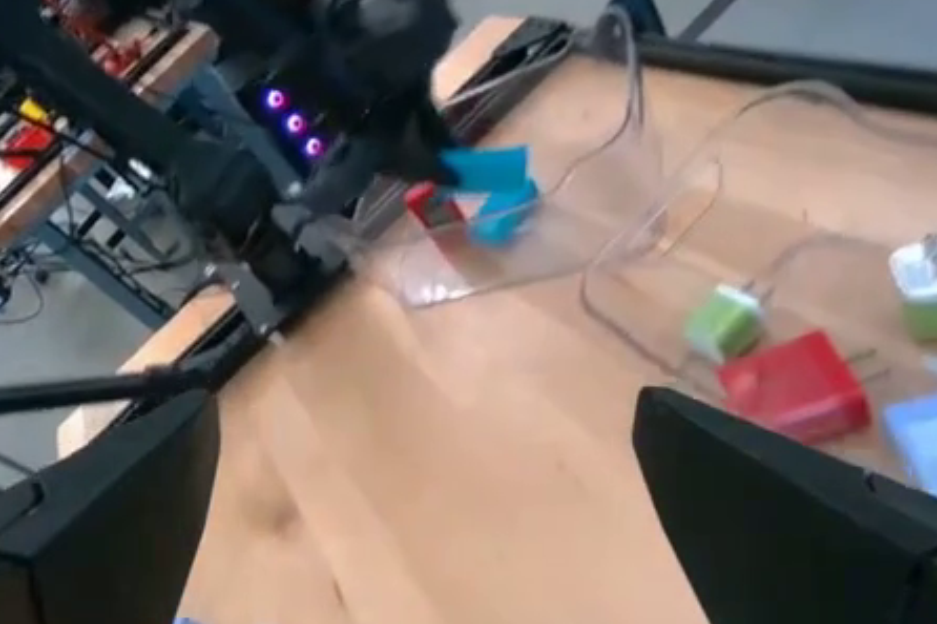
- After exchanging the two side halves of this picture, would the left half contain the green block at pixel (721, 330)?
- Yes.
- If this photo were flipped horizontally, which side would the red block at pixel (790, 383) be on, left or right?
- Left.
